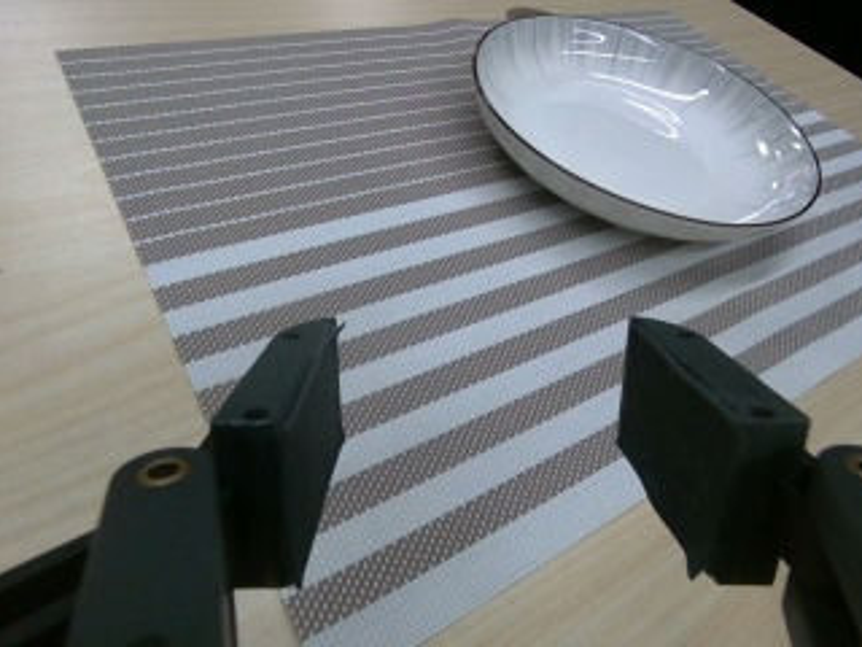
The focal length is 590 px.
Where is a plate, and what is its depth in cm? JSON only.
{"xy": [658, 141], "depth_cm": 33.5}
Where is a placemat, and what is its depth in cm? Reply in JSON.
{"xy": [327, 198], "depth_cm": 24.9}
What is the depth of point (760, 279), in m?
0.28
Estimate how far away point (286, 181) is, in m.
0.25
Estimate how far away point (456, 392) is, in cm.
20.0
